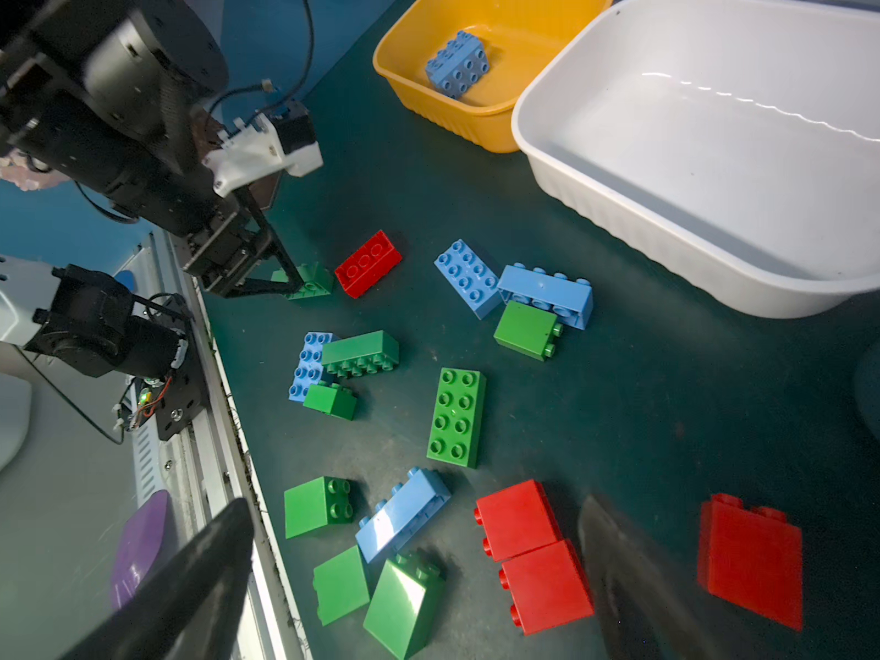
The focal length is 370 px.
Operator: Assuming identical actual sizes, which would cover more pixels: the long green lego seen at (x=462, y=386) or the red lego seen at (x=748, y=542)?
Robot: The red lego.
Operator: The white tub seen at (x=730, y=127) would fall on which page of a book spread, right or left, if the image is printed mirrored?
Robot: Left.
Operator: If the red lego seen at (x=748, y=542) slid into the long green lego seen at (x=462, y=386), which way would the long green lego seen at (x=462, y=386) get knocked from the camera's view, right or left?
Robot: Left.
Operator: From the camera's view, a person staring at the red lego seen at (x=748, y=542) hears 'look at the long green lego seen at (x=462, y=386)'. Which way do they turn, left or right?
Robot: Left.
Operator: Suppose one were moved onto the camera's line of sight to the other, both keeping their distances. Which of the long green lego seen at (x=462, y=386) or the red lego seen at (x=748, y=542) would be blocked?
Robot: The long green lego.
